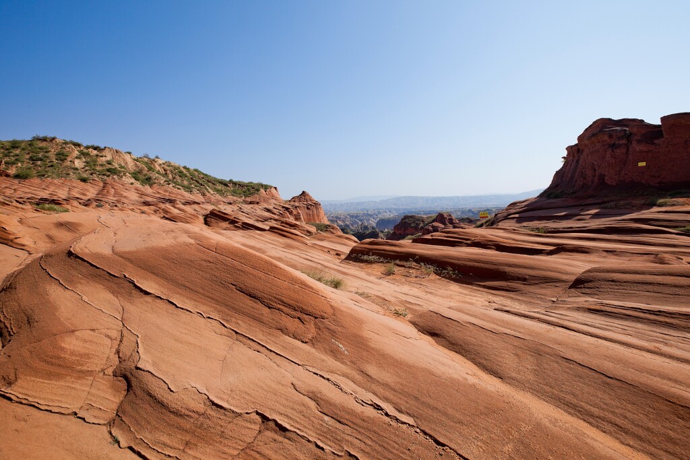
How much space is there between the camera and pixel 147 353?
3.31m

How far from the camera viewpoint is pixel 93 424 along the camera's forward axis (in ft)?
8.69

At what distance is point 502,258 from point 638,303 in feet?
13.5

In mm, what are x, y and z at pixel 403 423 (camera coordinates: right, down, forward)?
(601, 1979, 2912)

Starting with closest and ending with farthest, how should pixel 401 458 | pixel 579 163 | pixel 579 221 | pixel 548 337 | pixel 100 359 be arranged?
pixel 401 458 → pixel 100 359 → pixel 548 337 → pixel 579 221 → pixel 579 163

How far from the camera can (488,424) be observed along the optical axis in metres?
2.96

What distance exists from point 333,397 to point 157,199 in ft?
93.3

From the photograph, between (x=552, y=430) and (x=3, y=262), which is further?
(x=3, y=262)

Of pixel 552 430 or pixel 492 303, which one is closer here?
pixel 552 430

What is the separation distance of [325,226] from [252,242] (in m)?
19.6

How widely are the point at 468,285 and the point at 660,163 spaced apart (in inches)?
972

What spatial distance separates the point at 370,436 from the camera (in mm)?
2775

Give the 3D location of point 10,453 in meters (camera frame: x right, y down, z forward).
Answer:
(-2.63, 1.76, 2.25)

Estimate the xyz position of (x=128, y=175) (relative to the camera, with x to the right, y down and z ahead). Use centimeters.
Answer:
(-2302, -580, 3034)

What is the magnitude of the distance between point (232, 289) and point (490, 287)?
305 inches

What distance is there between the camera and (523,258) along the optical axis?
9.73 metres

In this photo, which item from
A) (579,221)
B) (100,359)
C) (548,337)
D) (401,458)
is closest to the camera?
(401,458)

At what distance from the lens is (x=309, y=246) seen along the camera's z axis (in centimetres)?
1750

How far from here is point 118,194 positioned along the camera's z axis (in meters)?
23.8

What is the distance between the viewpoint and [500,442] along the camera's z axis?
9.13 feet

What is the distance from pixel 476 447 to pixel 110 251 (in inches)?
251

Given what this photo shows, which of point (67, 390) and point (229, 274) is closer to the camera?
point (67, 390)

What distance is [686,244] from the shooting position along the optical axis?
10977 millimetres
